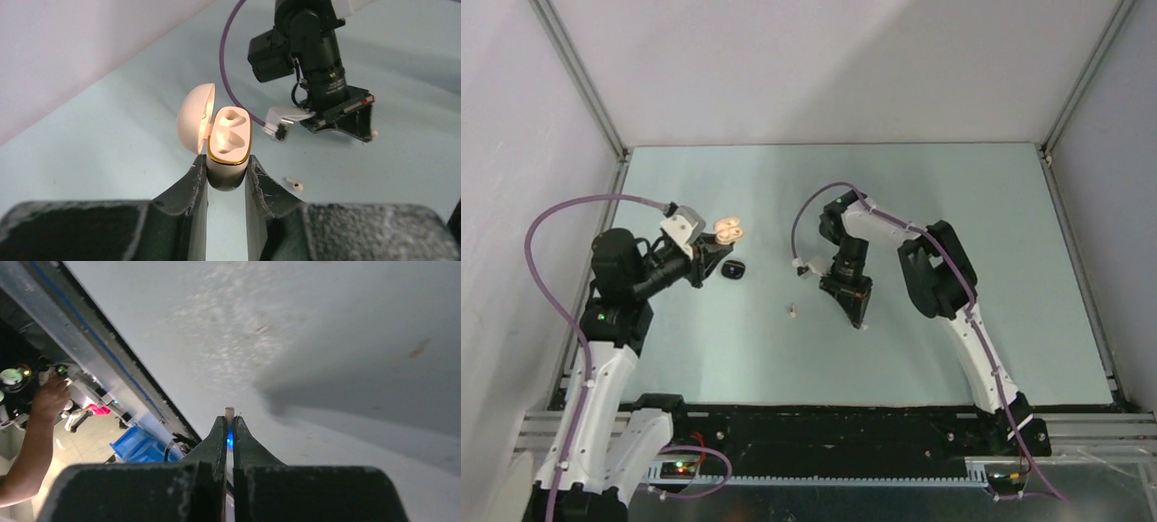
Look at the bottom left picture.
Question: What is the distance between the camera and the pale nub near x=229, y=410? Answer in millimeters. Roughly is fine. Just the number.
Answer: 142

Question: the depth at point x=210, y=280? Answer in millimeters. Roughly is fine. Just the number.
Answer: 99

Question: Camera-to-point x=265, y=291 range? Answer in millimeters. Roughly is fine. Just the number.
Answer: 85

